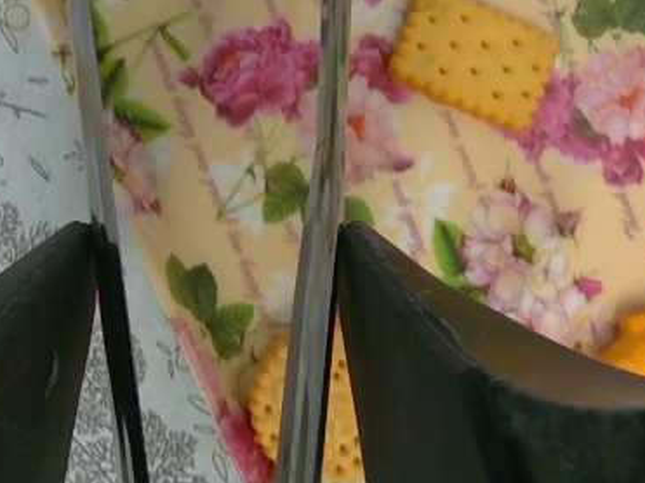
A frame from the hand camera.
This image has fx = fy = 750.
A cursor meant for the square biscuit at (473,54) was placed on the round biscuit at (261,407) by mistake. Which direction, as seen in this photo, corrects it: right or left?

right

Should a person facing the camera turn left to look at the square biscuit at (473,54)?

yes

